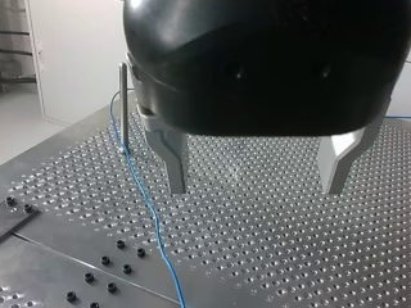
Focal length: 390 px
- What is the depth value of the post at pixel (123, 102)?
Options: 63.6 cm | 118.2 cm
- 63.6 cm
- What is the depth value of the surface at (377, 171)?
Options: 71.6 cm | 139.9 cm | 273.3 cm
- 71.6 cm
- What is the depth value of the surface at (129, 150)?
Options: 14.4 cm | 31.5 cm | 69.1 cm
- 69.1 cm
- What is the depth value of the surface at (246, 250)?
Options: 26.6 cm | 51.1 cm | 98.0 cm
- 51.1 cm
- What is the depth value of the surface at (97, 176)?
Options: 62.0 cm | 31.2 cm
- 62.0 cm
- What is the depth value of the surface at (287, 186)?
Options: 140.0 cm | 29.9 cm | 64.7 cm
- 64.7 cm
